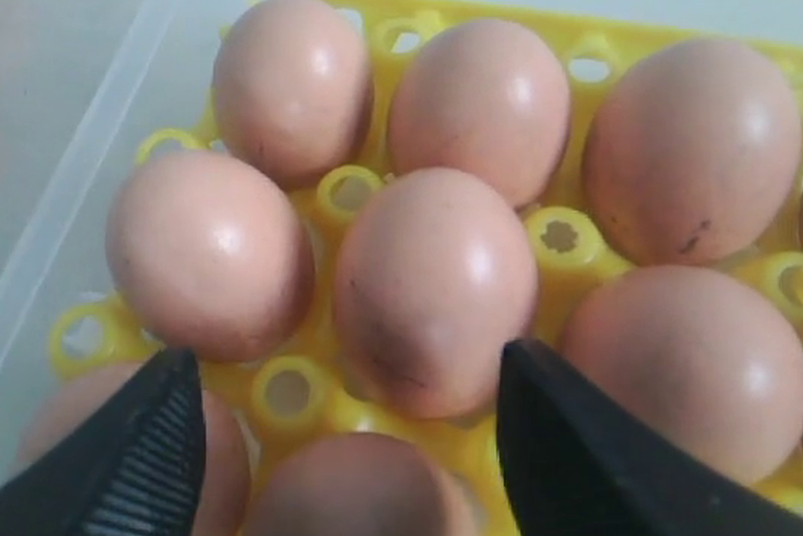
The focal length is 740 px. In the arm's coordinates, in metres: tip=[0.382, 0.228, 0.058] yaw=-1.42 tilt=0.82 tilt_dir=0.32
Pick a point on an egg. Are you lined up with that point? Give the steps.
Egg: at (366, 514)
Where the gripper would land, going straight down: (364, 420)
Gap right in the picture: about 0.003 m
Gap up in the picture: about -0.017 m
Picture right, in the arm's axes = (cos(yaw), sin(yaw)) = (cos(-1.42), sin(-1.42)) = (0.150, -0.989)
Picture up, in the arm's axes = (-sin(yaw), cos(yaw)) = (0.989, 0.150)
Move = gap right * picture right + gap up * picture up = 0.003 * (0.150, -0.989) + (-0.017) * (0.989, 0.150) = (-0.016, -0.006) m
Target = tip + move = (0.382, 0.228) + (-0.016, -0.006) = (0.366, 0.222) m
Length of the move = sqrt((-0.016)^2 + (-0.006)^2) = 0.017 m
Lined up (within 0.02 m)? 0.017 < 0.02, so yes
